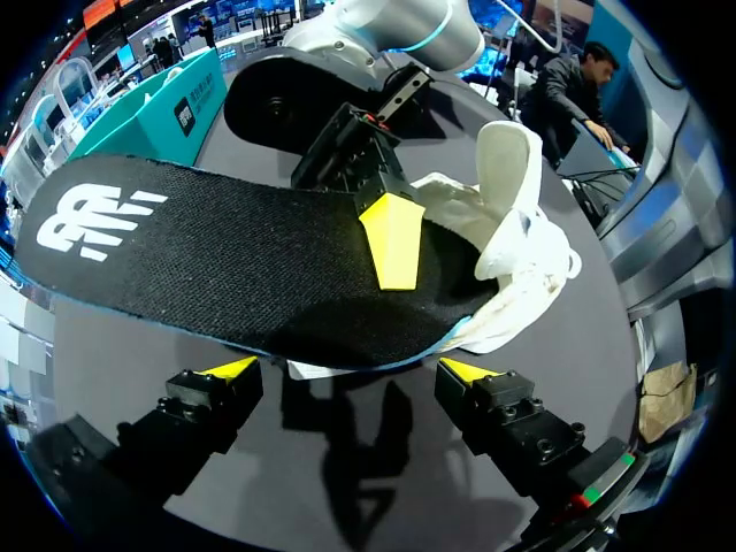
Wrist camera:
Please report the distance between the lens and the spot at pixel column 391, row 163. 11.0 centimeters
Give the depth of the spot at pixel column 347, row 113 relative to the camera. 11.5 centimeters
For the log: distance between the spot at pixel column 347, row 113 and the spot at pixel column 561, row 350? 28.4 centimeters
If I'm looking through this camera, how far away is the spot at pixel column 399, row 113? 12.1 centimeters
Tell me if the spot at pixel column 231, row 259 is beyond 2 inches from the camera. Yes
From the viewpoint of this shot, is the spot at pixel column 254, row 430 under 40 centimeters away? Yes
